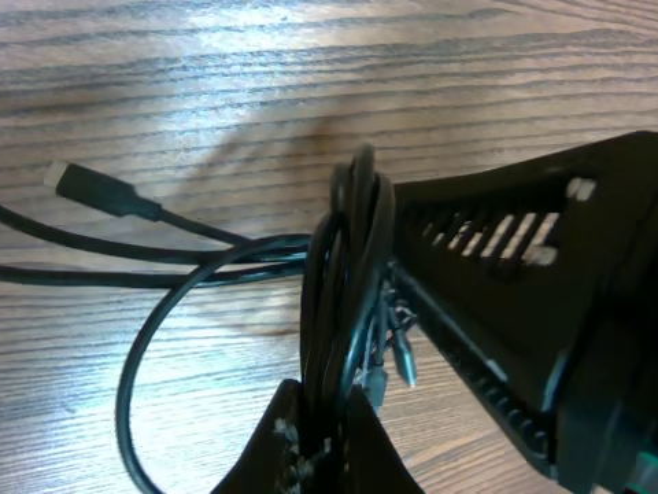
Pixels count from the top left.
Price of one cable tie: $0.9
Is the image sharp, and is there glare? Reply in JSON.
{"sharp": false, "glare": true}
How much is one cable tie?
One cable tie costs $0.9.
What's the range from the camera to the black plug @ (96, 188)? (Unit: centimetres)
About 18.8 centimeters from the camera.
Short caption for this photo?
Gripper holding bundled black cables
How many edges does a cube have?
Twelve edges
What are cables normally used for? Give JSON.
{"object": "cables", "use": "carrying power or data between devices"}
